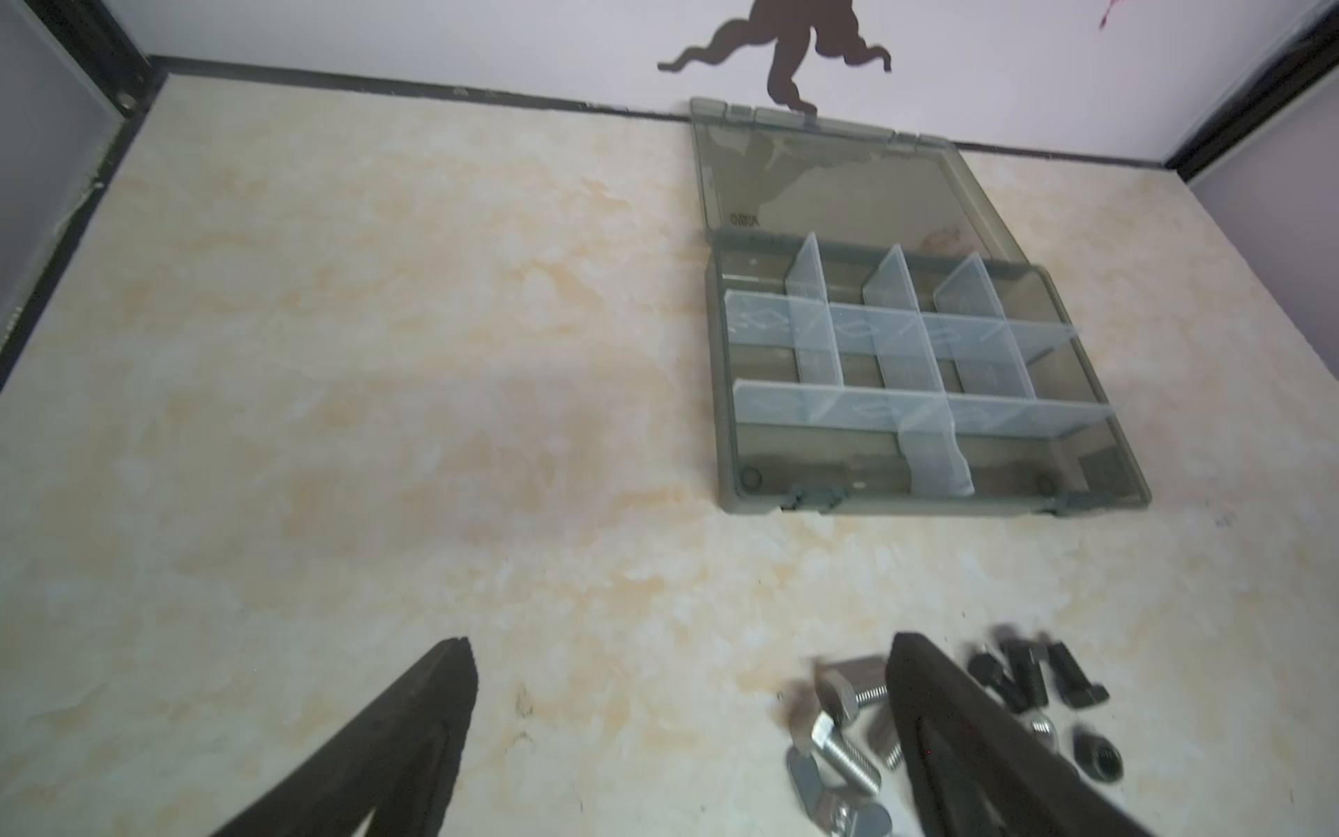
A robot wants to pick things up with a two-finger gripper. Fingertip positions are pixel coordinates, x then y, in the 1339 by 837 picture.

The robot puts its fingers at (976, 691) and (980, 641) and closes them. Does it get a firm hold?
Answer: Yes

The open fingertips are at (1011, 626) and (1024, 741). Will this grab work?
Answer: Yes

